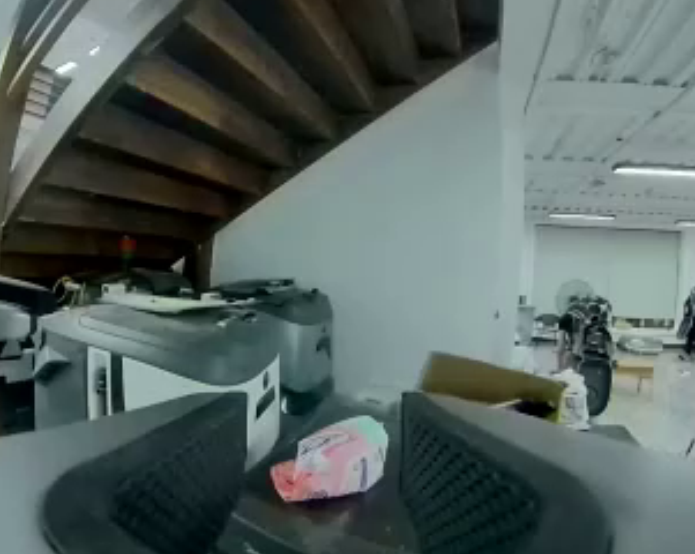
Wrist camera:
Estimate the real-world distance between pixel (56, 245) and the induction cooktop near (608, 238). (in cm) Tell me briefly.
I don't see the induction cooktop anywhere in the frame.
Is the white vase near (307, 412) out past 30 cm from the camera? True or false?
I can't tell, because I don't see any white vase.
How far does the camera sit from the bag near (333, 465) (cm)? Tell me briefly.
Estimated at 57.8 cm.
